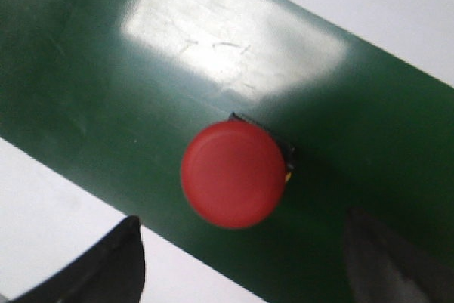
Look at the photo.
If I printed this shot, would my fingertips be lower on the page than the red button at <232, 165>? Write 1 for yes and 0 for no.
1
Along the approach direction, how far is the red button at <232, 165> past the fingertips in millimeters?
20 mm
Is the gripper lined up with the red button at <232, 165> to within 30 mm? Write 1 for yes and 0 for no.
1
